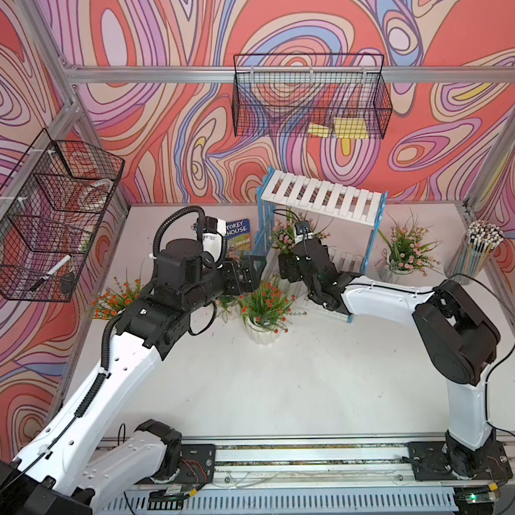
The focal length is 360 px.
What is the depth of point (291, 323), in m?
0.934
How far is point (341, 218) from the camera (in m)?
0.834
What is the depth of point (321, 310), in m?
0.955
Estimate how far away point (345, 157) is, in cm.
114.1
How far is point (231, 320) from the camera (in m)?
0.950
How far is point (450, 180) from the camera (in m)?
1.222
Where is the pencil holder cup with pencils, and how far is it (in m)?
(478, 240), 0.903 m
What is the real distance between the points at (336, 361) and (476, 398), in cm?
37.3
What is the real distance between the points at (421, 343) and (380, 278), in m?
0.499
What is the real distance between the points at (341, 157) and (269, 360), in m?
0.646
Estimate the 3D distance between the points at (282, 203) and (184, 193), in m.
0.502
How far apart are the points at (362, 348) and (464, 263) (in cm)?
36.6
